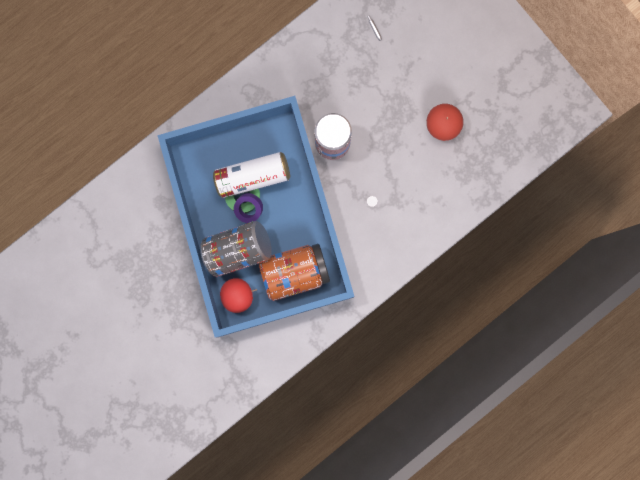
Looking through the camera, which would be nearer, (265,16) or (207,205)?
(207,205)

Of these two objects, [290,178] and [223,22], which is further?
[223,22]

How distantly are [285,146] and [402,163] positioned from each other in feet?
0.728

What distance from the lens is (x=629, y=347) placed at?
9.129ft

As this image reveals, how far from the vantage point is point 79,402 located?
77.85 inches

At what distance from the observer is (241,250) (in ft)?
6.196

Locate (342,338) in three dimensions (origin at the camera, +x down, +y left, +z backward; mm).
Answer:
(256, -58, -2787)

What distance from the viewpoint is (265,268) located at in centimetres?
191.7

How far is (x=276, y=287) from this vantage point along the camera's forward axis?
191.6 centimetres

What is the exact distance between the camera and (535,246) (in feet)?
9.202

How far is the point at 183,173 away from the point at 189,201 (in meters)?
0.054

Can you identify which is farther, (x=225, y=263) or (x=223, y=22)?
(x=223, y=22)

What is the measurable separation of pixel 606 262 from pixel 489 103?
0.446 meters

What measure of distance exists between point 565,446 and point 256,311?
3.773ft

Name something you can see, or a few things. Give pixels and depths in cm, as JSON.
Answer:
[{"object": "can", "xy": [332, 136], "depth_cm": 189.3}]

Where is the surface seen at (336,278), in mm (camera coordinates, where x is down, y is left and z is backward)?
(71, -31, -1992)

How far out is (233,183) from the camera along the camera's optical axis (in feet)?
6.347

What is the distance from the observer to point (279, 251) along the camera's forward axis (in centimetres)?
199.6
